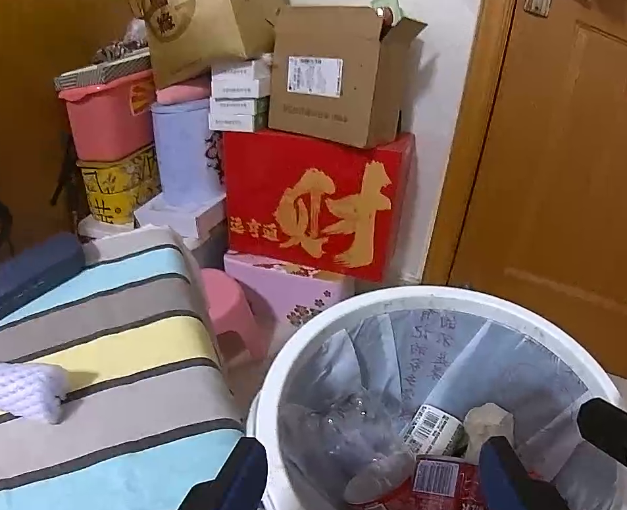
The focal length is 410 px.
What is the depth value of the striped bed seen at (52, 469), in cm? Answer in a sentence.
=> Looking through the camera, the striped bed seen at (52, 469) is about 16.8 centimetres away.
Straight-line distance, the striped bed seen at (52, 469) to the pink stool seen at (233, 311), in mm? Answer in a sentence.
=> The striped bed seen at (52, 469) and the pink stool seen at (233, 311) sit about 649 millimetres from each other.
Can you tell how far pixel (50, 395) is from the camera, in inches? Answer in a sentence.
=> The camera sees pixel (50, 395) at a depth of 7.5 inches.
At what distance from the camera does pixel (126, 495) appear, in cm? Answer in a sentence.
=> In this image, the depth of pixel (126, 495) is roughly 16.1 centimetres.
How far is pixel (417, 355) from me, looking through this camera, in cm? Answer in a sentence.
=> Relative to the camera, pixel (417, 355) sits at a depth of 31.9 centimetres.
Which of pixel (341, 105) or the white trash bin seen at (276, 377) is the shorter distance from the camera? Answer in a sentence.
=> Of the two, pixel (341, 105) and the white trash bin seen at (276, 377), the one nearest the camera is the white trash bin seen at (276, 377).
